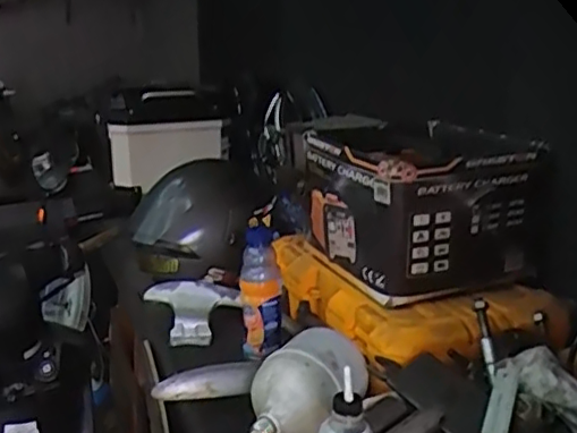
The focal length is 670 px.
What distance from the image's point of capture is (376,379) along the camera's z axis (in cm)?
87.0

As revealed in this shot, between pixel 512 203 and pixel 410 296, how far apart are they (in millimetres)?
200

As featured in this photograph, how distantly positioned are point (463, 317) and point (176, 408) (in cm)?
41.8

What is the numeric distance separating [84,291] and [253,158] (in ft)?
3.320

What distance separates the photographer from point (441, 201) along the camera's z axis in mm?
923

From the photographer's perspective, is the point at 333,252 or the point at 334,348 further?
the point at 333,252

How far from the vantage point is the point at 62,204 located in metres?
2.131

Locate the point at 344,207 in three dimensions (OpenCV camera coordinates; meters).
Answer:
(0.085, -0.013, 1.032)

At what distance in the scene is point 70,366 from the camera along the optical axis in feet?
4.946

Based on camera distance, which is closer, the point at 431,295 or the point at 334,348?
the point at 334,348

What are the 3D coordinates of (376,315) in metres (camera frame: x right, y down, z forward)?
(0.123, 0.139, 0.941)

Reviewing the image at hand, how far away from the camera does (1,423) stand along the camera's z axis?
150.2 centimetres

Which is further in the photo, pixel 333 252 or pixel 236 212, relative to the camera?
pixel 236 212

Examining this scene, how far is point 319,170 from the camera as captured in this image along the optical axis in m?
1.114

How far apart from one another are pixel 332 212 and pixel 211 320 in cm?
29.1

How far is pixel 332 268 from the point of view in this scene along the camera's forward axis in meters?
1.089

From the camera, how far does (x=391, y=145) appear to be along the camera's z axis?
1.183 m

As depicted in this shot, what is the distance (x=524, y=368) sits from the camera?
803mm

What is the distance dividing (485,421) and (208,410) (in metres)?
0.381

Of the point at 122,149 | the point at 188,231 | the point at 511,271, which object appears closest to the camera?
the point at 511,271

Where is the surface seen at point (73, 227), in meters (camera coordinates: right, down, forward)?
(-0.651, 0.033, 1.981)

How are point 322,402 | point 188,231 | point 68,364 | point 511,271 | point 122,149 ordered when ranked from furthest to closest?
point 122,149, point 68,364, point 188,231, point 511,271, point 322,402

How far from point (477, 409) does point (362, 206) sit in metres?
0.330
